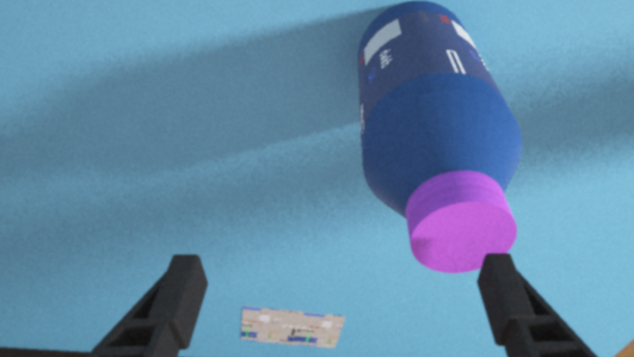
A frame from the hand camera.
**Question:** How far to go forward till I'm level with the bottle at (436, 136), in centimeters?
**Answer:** 3.3 cm.

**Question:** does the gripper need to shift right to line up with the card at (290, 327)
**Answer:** No.

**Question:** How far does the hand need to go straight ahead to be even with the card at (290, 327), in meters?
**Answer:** 0.138 m.

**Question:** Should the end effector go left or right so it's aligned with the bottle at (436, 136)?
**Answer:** Right.

